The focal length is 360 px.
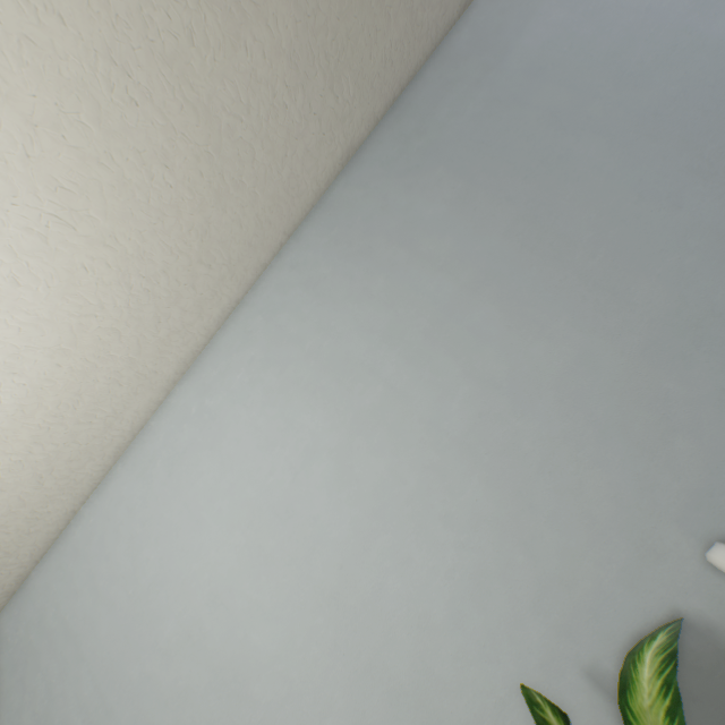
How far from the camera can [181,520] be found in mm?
1461

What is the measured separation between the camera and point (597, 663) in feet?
3.20

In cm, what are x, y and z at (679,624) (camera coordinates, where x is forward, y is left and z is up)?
(89, -78, -65)

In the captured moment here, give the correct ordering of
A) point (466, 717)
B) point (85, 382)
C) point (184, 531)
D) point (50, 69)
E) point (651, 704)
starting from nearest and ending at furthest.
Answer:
point (50, 69), point (651, 704), point (466, 717), point (85, 382), point (184, 531)

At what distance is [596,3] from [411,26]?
26.2 inches

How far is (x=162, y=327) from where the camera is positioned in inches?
53.2

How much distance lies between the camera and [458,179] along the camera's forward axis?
4.43 ft

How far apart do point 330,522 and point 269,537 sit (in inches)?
9.9

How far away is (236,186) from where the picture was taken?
47.8 inches

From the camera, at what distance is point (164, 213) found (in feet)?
3.60

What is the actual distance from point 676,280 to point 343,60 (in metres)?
1.26

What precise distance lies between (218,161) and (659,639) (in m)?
1.76

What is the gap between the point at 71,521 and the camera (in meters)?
1.64

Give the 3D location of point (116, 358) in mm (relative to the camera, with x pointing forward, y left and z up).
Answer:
(1287, 875, 14)

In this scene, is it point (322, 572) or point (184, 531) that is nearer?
point (322, 572)

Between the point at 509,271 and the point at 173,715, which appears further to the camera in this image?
the point at 173,715

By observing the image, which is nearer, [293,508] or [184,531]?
[293,508]

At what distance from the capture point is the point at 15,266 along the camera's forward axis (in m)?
0.91

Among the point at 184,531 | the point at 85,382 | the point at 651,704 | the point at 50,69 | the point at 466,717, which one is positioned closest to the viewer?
the point at 50,69

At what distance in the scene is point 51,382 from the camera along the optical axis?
3.83ft

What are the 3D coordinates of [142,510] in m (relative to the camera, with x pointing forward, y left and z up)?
(1.53, 0.93, -0.62)

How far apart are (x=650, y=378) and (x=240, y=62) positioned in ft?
4.79

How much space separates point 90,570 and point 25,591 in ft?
1.33
